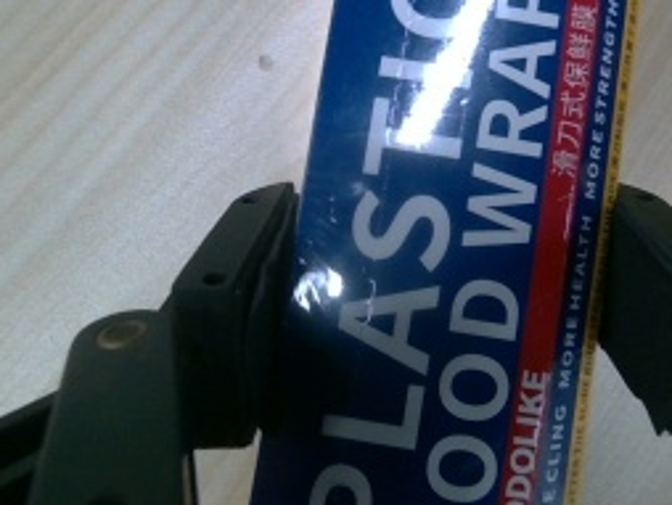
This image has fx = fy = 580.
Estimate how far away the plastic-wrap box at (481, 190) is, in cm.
8.1
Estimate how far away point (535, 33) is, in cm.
7.8
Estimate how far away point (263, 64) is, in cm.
13.3
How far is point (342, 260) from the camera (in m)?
0.08
